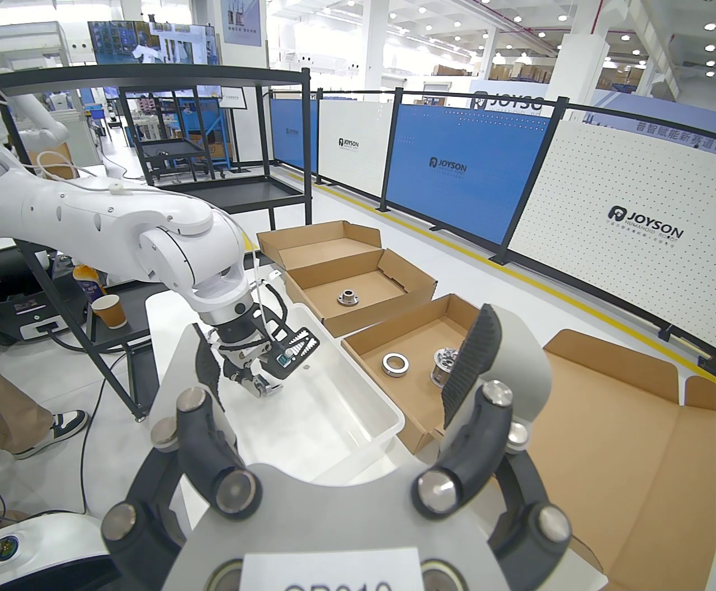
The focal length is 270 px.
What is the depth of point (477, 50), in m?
4.622
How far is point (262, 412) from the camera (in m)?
0.419
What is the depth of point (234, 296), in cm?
34.2
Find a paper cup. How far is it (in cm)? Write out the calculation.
Position in the image: (109, 310)
Opposite edges: (103, 296), (115, 329)
Size in pixels = √((115 − 103)² + (329 − 296)²) = 35 px
Real size ≈ 10.9 cm
Depth = focal length × real size ÷ size in pixels = 270 × 10.9 ÷ 35 = 84.1 cm
